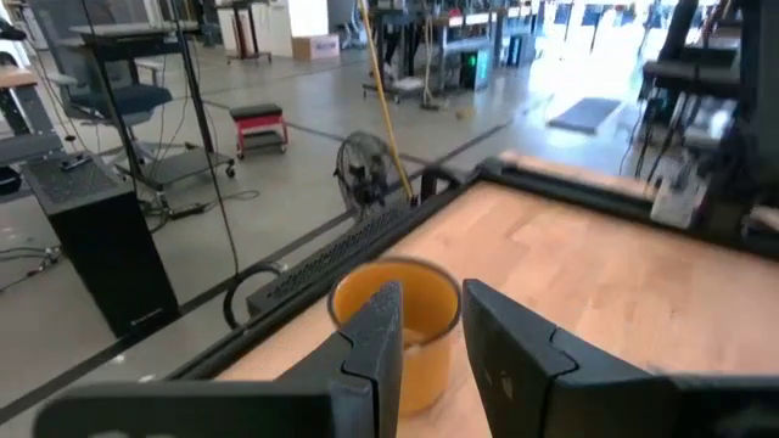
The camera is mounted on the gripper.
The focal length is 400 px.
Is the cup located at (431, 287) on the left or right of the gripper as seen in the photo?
Right.
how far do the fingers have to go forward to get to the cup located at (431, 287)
229mm.
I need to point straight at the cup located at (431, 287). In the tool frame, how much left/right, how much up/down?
25mm to the right, 127mm down.
